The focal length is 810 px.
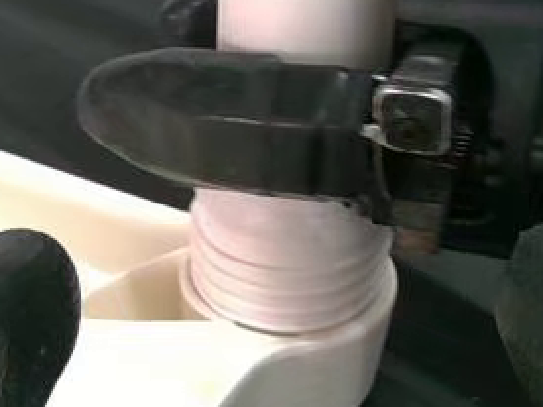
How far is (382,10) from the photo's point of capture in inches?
5.84

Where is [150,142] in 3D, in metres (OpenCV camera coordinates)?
(-0.022, -0.011, 0.143)

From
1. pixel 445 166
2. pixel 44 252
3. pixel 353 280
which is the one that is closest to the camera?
pixel 44 252

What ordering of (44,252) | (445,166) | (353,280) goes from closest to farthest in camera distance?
(44,252) < (445,166) < (353,280)

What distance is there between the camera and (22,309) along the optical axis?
0.272ft

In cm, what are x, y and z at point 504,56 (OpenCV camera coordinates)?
(3.9, -2.5, 13.6)

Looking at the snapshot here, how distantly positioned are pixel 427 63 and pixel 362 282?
6.5cm

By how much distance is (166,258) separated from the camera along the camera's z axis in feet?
0.68

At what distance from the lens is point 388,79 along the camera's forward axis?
0.435ft

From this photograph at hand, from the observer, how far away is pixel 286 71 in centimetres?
13.5

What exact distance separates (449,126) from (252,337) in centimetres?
7.8

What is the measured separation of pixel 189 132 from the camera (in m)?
0.14

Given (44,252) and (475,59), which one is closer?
(44,252)

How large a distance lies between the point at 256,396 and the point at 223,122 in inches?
3.11

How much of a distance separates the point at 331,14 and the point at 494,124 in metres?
0.04

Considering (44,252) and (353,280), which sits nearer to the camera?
(44,252)

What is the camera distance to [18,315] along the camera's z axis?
81 mm

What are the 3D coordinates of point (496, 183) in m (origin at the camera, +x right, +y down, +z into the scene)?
(0.039, -0.003, 0.140)

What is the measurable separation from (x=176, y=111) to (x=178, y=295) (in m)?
0.08

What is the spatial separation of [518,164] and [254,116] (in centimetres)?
4.5

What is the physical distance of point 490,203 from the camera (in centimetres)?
14.2

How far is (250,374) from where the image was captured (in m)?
0.18
